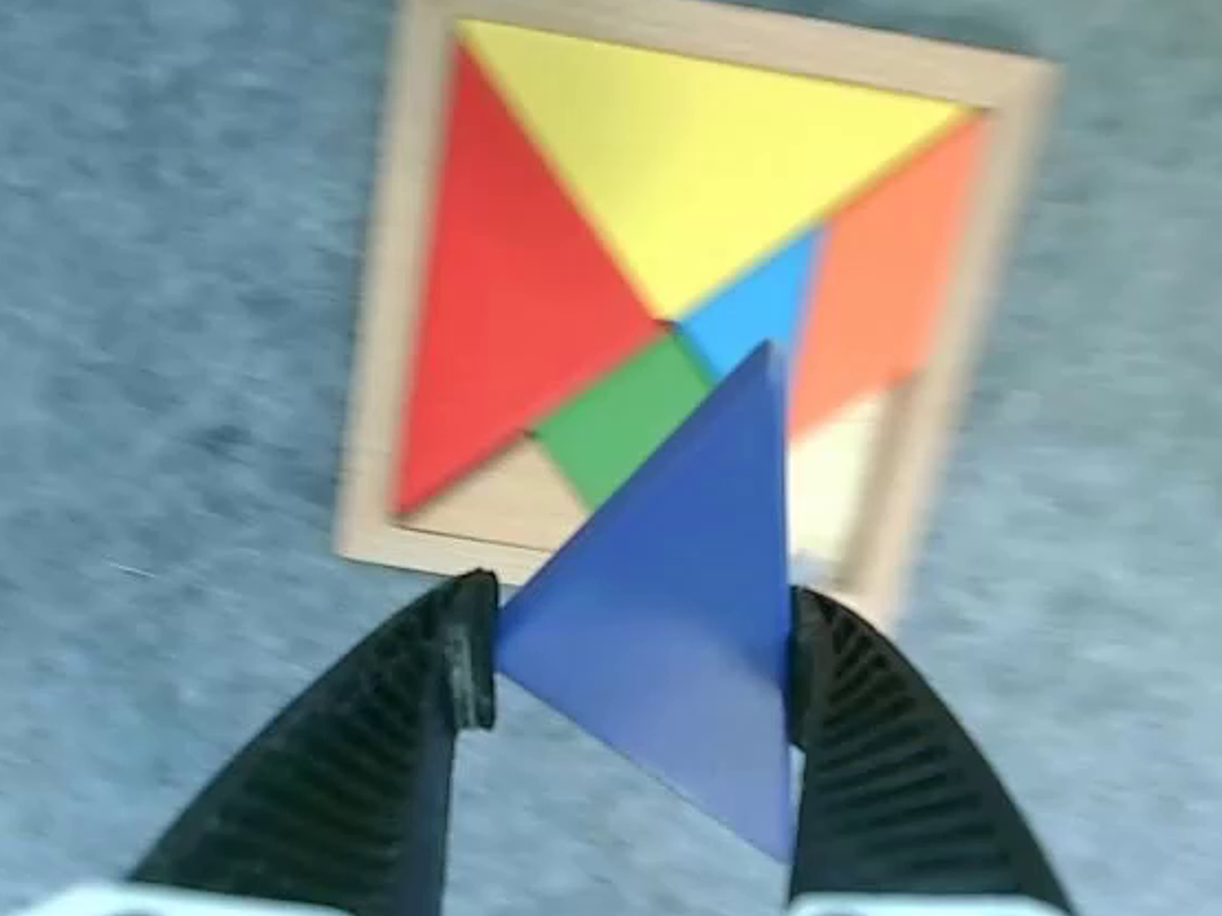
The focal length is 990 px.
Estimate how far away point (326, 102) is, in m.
0.199
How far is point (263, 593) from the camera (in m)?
0.226
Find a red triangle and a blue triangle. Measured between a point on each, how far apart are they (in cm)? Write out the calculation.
Red triangle: at (533, 313), depth ≈ 20.0 cm
Blue triangle: at (758, 309), depth ≈ 19.9 cm
Gap across the image ≈ 4.5 cm
Depth gap = 20.0 - 19.9 = 0.1 cm
Total distance = sqrt(gap across the image^2 + depth gap^2) = sqrt(4.5^2 + 0.1^2) = 4.5 cm
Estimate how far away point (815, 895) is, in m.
0.081
